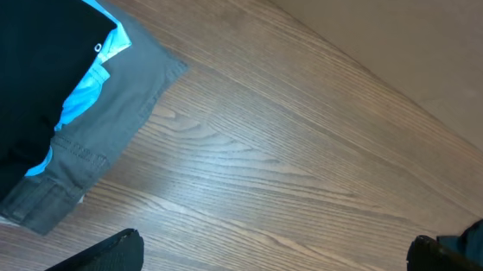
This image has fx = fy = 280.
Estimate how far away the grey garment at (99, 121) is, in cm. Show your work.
True span ≈ 25.1 cm
Endpoints: (48, 231), (143, 28)
Span in the image = √((143 - 48)² + (231 - 28)²) = 224 px
Distance = focal length × true span / span in the image = 280 × 25.1 / 224 = 31.4 cm
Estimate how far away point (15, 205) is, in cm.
27.0
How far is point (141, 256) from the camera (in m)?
0.095
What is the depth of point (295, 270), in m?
0.493
